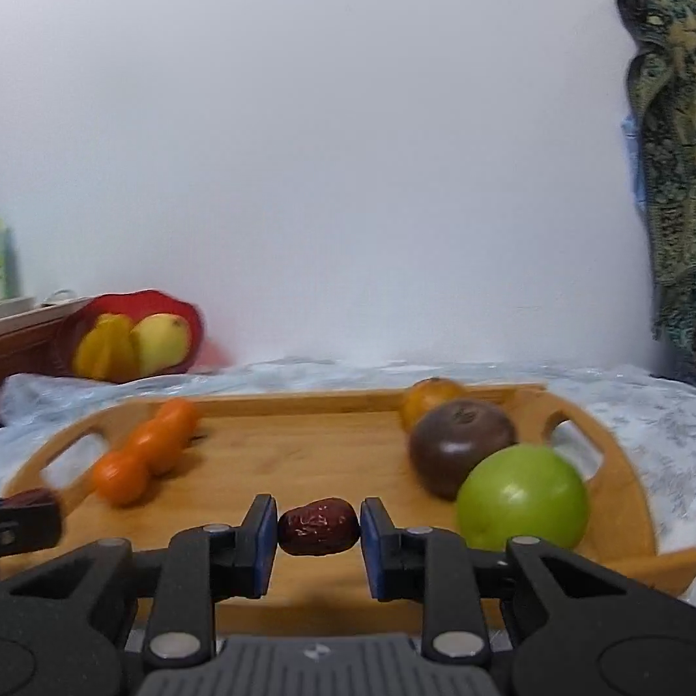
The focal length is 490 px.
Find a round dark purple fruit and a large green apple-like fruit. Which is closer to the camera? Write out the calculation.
Round dark purple fruit: pixel (456, 433), depth ≈ 25.7 cm
Large green apple-like fruit: pixel (525, 489), depth ≈ 17.7 cm
Compare the depths: 17.7 < 25.7
Answer: large green apple-like fruit
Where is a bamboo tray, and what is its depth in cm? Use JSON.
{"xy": [297, 448], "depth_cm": 35.2}
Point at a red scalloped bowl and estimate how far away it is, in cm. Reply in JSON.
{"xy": [141, 304], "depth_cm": 70.6}
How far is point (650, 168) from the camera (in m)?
0.56
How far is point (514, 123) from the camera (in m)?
0.61
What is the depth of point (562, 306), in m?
0.68
